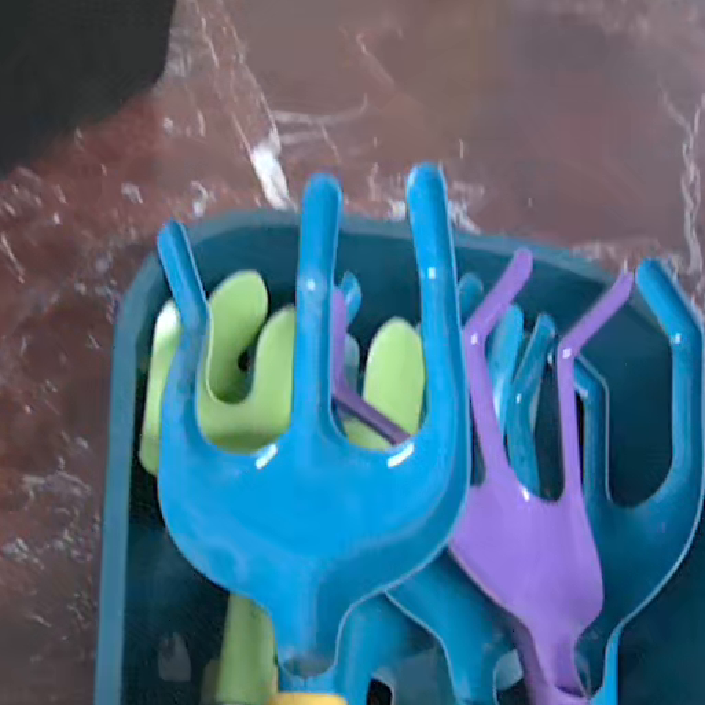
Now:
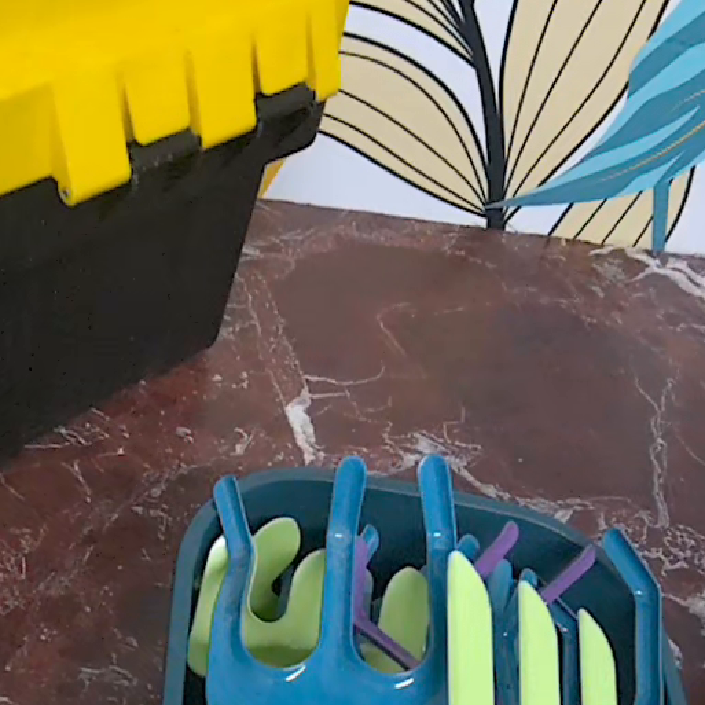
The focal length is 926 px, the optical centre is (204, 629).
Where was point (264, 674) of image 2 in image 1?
[229, 463]
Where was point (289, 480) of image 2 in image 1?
[249, 226]
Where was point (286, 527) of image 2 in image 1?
[249, 284]
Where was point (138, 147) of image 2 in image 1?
out of view
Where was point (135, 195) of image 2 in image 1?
out of view
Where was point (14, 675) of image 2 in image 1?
out of view
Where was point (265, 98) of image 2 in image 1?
out of view
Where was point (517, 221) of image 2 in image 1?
out of view
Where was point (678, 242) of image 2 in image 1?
out of view
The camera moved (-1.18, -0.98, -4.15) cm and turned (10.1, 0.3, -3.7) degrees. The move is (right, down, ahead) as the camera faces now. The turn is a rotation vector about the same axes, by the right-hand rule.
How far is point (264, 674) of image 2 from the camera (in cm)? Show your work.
Match in image 1: (229, 463)
Lens distortion: small, but non-square pixels can throw off triangulation
Estimated depth ≈ 26.1 cm
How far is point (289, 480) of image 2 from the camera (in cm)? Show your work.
Match in image 1: (249, 226)
Lens distortion: small, but non-square pixels can throw off triangulation
Estimated depth ≈ 30.7 cm
